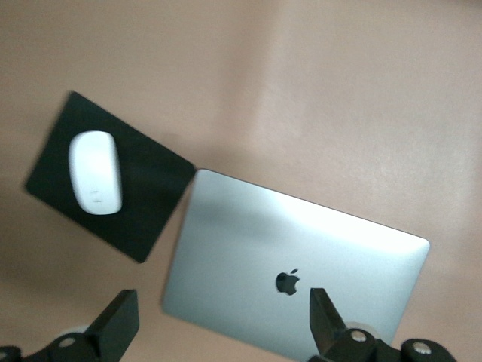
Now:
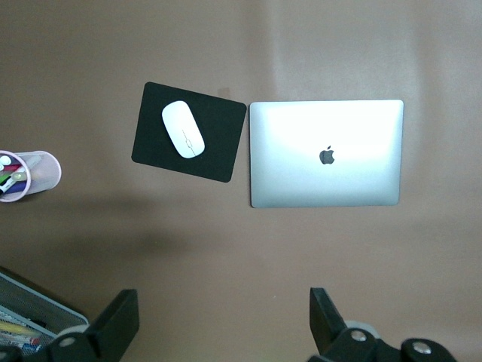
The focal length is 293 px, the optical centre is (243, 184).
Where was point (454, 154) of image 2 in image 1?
out of view
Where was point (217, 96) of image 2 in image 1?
[159, 142]
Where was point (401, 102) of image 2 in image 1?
[426, 242]
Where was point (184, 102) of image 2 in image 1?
[110, 137]
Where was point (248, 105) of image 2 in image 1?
[197, 170]
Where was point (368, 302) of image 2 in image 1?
out of view
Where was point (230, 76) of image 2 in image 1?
[186, 120]
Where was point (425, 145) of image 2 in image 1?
[445, 317]
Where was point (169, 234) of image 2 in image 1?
[44, 301]
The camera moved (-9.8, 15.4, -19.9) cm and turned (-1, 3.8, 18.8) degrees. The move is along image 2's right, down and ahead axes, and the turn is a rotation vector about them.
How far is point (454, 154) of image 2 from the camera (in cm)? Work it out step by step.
Match in image 1: out of view, so can't triangulate
Depth ≈ 58.8 cm
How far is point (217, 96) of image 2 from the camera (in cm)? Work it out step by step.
Match in image 1: (159, 142)
Lens distortion: small
Corrected for the turn = (159, 142) rotated by (1, -3.8, -18.8) degrees = (127, 169)
Disparity in x = 127 - 217 = -90 px
Pixels from centre = 127 - 243 = -116 px
Depth = (focal length × move right - pixels from centre × move ahead) / disparity = (293 × (-9.8) - (-116) × (-19.9)) / (-90) = (-2871.4 - 2308.4) / (-90) = -5179.8 / (-90) = 57.6 cm
